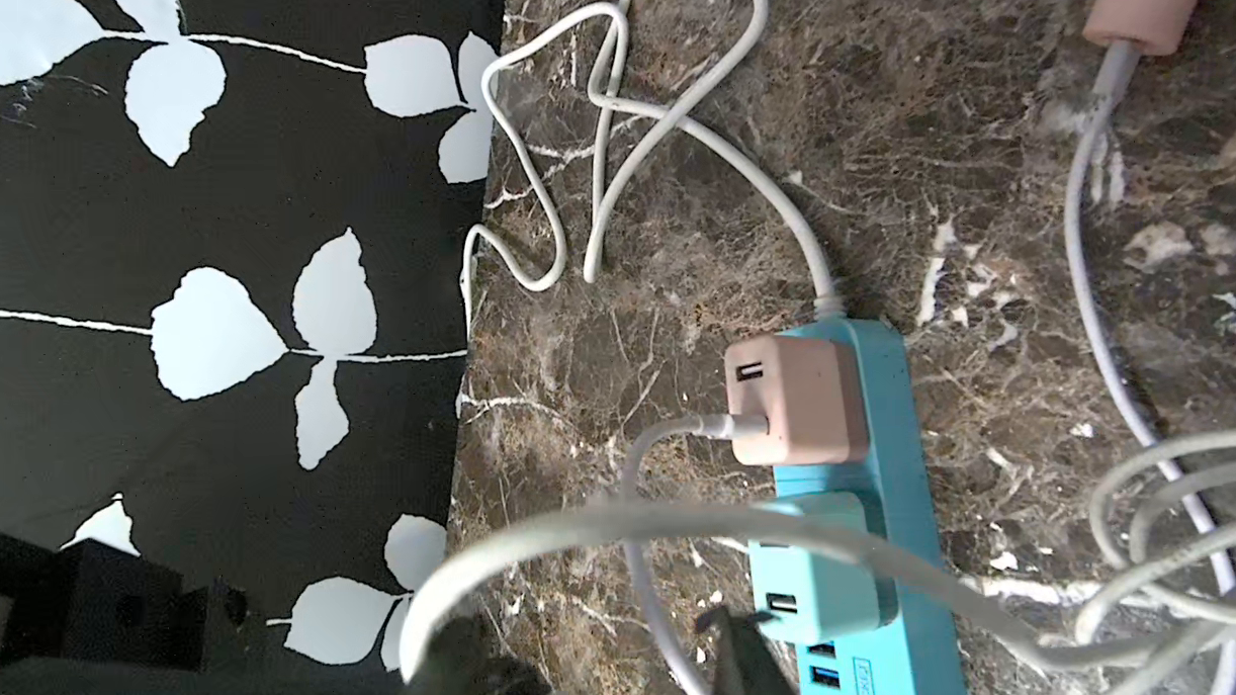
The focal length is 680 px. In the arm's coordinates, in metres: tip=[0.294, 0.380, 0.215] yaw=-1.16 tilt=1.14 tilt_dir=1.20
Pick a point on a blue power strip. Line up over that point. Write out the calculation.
Blue power strip: at (901, 490)
Where the gripper would land: (1163, 526)
Error right in the picture ~ -0.070 m
Error up in the picture ~ 0.004 m
Picture right, in the arm's axes = (cos(yaw), sin(yaw)) = (cos(-1.16), sin(-1.16)) = (0.399, -0.917)
Picture up, in the arm's axes = (-sin(yaw), cos(yaw)) = (0.917, 0.399)
Move = error right * picture right + error up * picture up = -0.070 * (0.399, -0.917) + 0.004 * (0.917, 0.399) = (-0.024, 0.066) m
New position = tip + move = (0.294, 0.380) + (-0.024, 0.066) = (0.270, 0.446) m
Distance to move = sqrt((-0.024)**2 + 0.066**2) = 0.070 m
Already lined up (within 0.02 m)? 0.070 >= 0.02, so no
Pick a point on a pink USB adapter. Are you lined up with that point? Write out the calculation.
Pink USB adapter: at (795, 401)
Where the gripper would land: (1163, 526)
Error right in the picture ~ -0.073 m
Error up in the picture ~ 0.033 m
Picture right, in the arm's axes = (cos(yaw), sin(yaw)) = (cos(-1.16), sin(-1.16)) = (0.399, -0.917)
Picture up, in the arm's axes = (-sin(yaw), cos(yaw)) = (0.917, 0.399)
Move = error right * picture right + error up * picture up = -0.073 * (0.399, -0.917) + 0.033 * (0.917, 0.399) = (0.001, 0.080) m
New position = tip + move = (0.294, 0.380) + (0.001, 0.080) = (0.295, 0.460) m
Distance to move = sqrt(0.001**2 + 0.080**2) = 0.080 m
Lined up (within 0.02 m)? 0.080 >= 0.02, so no
